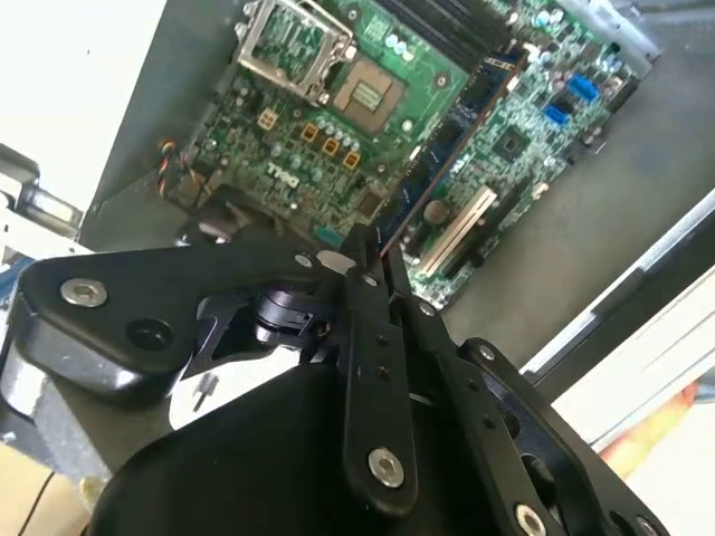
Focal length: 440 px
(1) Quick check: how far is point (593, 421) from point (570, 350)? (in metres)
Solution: 0.346m
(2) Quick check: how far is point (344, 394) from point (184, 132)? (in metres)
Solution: 0.282m
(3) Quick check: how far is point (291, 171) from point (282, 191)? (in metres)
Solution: 0.018m
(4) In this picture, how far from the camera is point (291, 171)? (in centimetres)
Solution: 34.3cm
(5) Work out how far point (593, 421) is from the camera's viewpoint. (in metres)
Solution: 0.509m
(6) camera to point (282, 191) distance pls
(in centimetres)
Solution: 35.1cm
